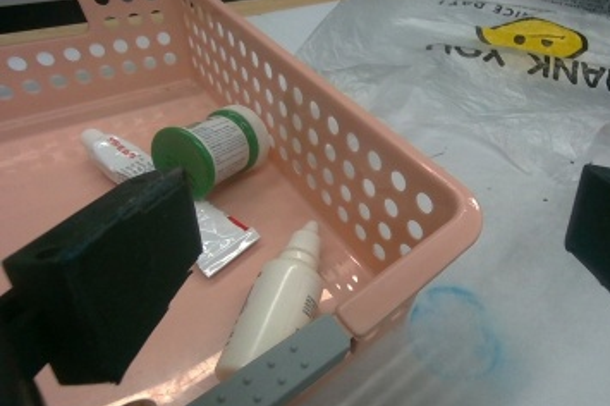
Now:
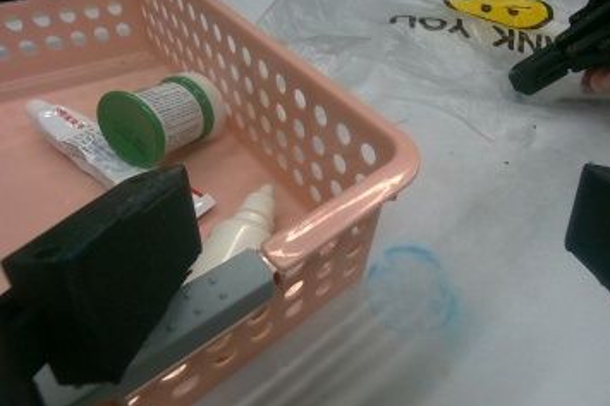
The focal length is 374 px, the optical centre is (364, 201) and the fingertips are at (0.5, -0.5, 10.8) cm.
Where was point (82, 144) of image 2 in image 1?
[133, 174]
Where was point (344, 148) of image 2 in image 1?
[398, 194]
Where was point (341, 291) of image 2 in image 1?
[384, 334]
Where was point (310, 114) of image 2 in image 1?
[362, 157]
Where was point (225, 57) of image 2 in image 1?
[274, 94]
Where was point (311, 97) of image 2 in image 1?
[366, 142]
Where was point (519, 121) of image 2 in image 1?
[556, 154]
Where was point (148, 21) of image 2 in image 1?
[194, 51]
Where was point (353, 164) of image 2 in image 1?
[406, 210]
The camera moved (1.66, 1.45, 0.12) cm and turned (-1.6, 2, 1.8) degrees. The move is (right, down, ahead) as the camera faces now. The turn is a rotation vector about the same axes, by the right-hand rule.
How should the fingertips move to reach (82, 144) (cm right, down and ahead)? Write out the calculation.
Match in image 1: (133, 174)
Lens distortion: small
Corrected for the turn = (133, 174) rotated by (1.6, -2, -1.8) degrees = (113, 170)
Disparity in x = 113 − 82 = 31 px
Pixels from centre = 113 − 364 = -251 px
Depth = (focal length × move right − pixels from centre × move ahead) / disparity = (374 × 1.66 − (-251) × 0.12) / 31 = (620.84 − (-30.12)) / 31 = 650.96 / 31 = 21.0 cm
Right of the camera ≈ -16.0 cm
Down from the camera ≈ -3.3 cm
Offset = (right, down, depth) − fingertips = (-16.0, -3.3, 21.0) − (0.5, -0.5, 10.8) = (-16.5, -2.8, 10.2) cm
Between the fingers? no
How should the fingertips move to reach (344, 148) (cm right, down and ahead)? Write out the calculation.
Match in image 1: (398, 194)
Lens distortion: small
Corrected for the turn = (398, 194) rotated by (1.6, -2, -1.8) degrees = (385, 183)
Disparity in x = 385 − 344 = 41 px
Pixels from centre = 385 − 364 = 21 px
Depth = (focal length × move right − pixels from centre × move ahead) / disparity = (374 × 1.66 − 21 × 0.12) / 41 = (620.84 − 2.52) / 41 = 618.32 / 41 = 15.1 cm
Right of the camera = (x − centre x) × depth / focal length = (344 − 364) × 15.1 / 374 = -0.8 cm
Down from the camera = (y − centre y) × depth / focal length = (148 − 201) × 15.1 / 374 = -2.1 cm
Offset = (right, down, depth) − fingertips = (-0.8, -2.1, 15.1) − (0.5, -0.5, 10.8) = (-1.3, -1.6, 4.3) cm
Between the fingers? no
